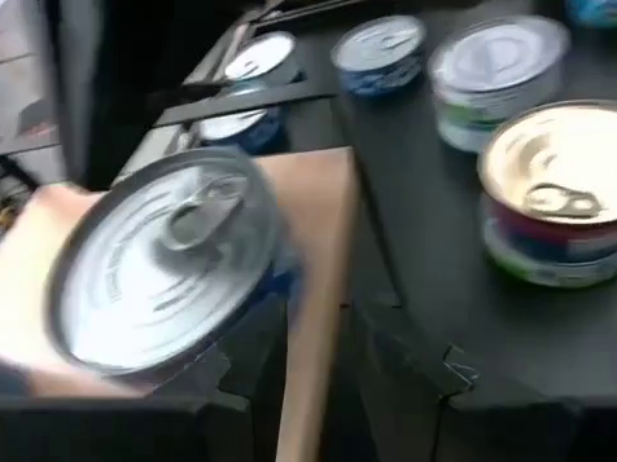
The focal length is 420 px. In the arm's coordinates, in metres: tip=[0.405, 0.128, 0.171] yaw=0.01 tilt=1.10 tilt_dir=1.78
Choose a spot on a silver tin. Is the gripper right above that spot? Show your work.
Silver tin: at (265, 64)
Going straight down, the gripper lands at: (415, 460)
Offset right in the image ≈ -0.075 m
Offset up in the image ≈ 0.396 m
Image right, in the arm's axes = (cos(yaw), sin(yaw)) = (cos(0.01), sin(0.01)) = (1.000, 0.010)
Image up, in the arm's axes = (-sin(yaw), cos(yaw)) = (-0.010, 1.000)
Move = offset right · image right + offset up · image up = -0.075 · (1.000, 0.010) + 0.396 · (-0.010, 1.000) = (-0.079, 0.395) m
New position = tip + move = (0.405, 0.128) + (-0.079, 0.395) = (0.326, 0.523) m
Length of the move = √((-0.079)² + 0.395²) = 0.403 m
Lined up (within 0.02 m)? 0.403 ≥ 0.02, so no
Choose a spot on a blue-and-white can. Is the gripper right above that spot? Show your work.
Blue-and-white can: at (249, 130)
Going straight down, the gripper lands at: (415, 460)
Offset right in the image ≈ -0.094 m
Offset up in the image ≈ 0.294 m
Image right, in the arm's axes = (cos(yaw), sin(yaw)) = (cos(0.01), sin(0.01)) = (1.000, 0.010)
Image up, in the arm's axes = (-sin(yaw), cos(yaw)) = (-0.010, 1.000)
Move = offset right · image right + offset up · image up = -0.094 · (1.000, 0.010) + 0.294 · (-0.010, 1.000) = (-0.097, 0.293) m
New position = tip + move = (0.405, 0.128) + (-0.097, 0.293) = (0.308, 0.421) m
Length of the move = √((-0.097)² + 0.293²) = 0.309 m
Lined up (within 0.02 m)? 0.309 ≥ 0.02, so no
